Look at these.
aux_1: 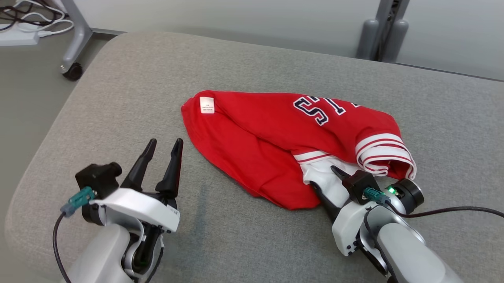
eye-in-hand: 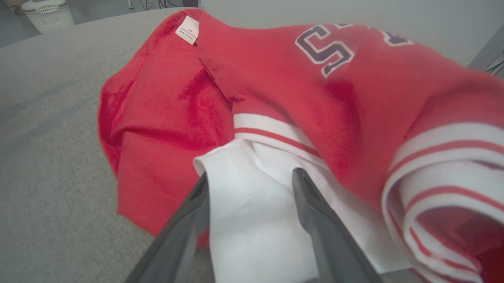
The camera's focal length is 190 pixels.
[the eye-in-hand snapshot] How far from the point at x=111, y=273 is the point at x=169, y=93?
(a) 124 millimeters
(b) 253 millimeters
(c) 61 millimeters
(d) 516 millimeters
(a)
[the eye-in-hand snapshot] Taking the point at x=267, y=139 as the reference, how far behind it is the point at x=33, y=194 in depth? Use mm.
21 millimeters
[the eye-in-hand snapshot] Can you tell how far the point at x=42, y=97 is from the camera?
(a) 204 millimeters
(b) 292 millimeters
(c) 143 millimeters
(a)
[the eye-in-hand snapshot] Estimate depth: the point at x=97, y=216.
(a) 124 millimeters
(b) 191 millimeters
(a)
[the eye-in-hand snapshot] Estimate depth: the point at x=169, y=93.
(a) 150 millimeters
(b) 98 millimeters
(a)
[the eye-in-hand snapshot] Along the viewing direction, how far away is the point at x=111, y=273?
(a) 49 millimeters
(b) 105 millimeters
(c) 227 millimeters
(b)
